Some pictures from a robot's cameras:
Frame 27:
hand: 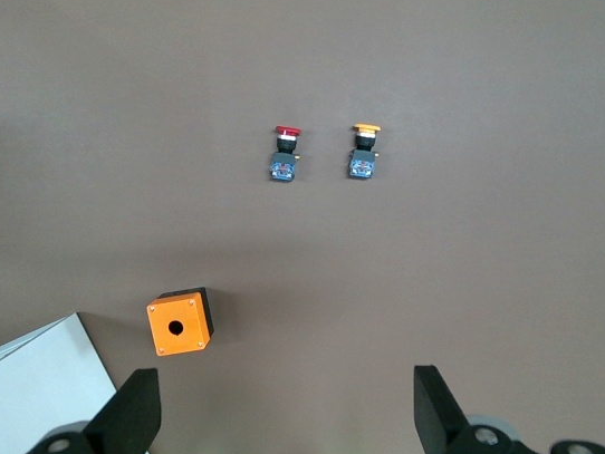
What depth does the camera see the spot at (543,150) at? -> ~0.642 meters.
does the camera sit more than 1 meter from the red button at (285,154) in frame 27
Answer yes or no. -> No.
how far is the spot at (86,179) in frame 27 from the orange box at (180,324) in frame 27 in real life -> ~0.266 meters.
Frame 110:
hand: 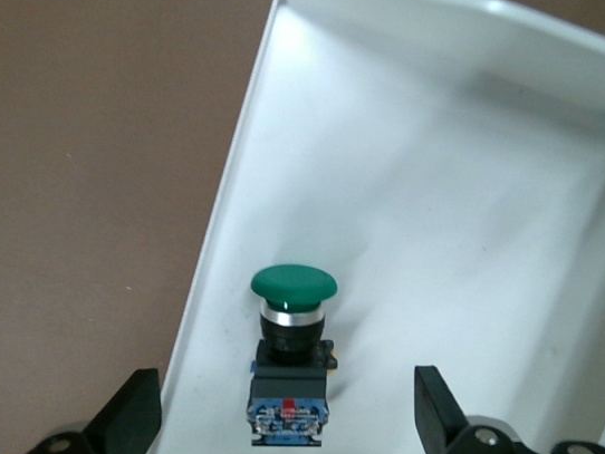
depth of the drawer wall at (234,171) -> ~0.202 meters.
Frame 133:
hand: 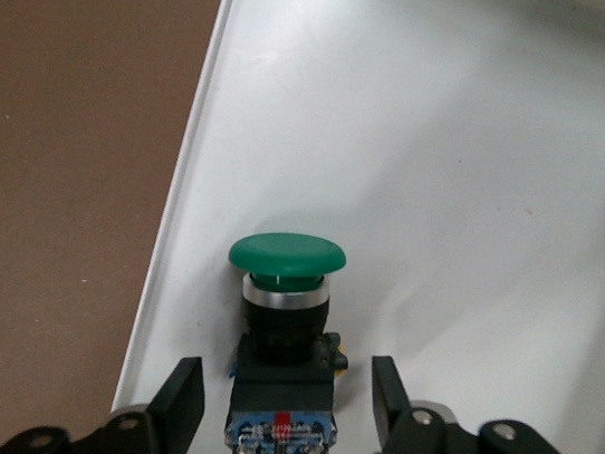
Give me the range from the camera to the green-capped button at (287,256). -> ~0.133 meters.
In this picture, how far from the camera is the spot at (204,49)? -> ~0.228 meters.
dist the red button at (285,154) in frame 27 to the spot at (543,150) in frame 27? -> ~0.392 meters.
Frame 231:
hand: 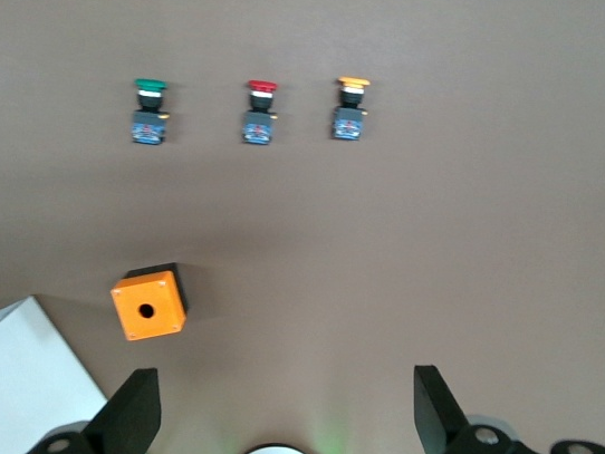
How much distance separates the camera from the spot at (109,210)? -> ~0.597 meters.
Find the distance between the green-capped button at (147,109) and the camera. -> ~0.549 meters.
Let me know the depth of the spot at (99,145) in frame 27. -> ~0.661 meters.
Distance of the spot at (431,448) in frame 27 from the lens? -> ~0.130 meters.
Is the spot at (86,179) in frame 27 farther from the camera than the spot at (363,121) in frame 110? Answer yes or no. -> Yes.
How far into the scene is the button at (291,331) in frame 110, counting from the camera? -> ~0.187 meters.
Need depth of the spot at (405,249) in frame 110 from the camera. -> ~0.215 meters.
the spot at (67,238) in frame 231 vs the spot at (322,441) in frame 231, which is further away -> The spot at (322,441) in frame 231.
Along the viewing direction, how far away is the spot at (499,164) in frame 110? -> ~0.211 meters.
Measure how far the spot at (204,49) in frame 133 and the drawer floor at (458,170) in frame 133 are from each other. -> ~0.148 meters.
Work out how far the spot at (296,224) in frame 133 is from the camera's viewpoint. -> ~0.161 meters.
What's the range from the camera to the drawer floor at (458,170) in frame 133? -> ~0.164 meters.
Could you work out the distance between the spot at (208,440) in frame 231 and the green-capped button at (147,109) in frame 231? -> ~0.531 meters.
